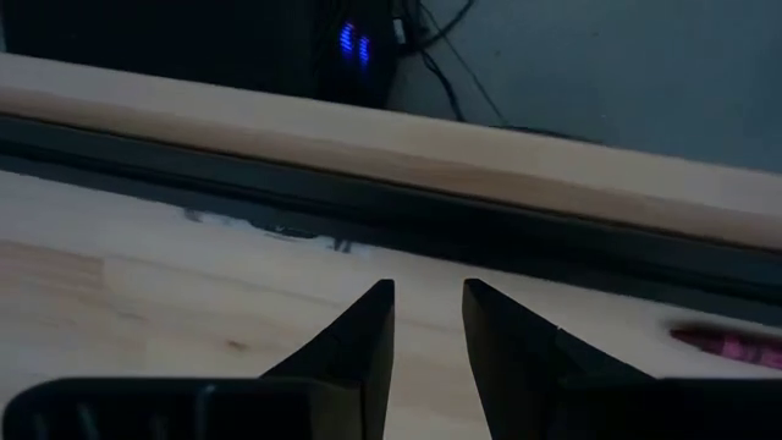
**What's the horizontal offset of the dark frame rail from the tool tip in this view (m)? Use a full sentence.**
I need to move sideways to line up with the dark frame rail, and the move is 0.020 metres left.

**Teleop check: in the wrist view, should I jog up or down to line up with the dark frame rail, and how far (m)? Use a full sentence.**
Relative to where the jaws point in the wrist view, the dark frame rail is 0.015 metres up.

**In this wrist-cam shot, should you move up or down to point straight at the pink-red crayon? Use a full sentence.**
In my own camera frame, to point at the pink-red crayon I have to go down.

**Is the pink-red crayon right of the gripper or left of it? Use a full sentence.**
With the gripper as reference, the pink-red crayon sits to the right.

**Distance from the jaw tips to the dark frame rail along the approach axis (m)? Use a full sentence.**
The along-axis distance from the fingertips to the dark frame rail works out to 0.032 metres.

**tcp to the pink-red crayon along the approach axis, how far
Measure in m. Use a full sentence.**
Ignoring sideways offset, the pink-red crayon is ahead of the fingertips along the gripper's pointing direction by 0.014 metres.

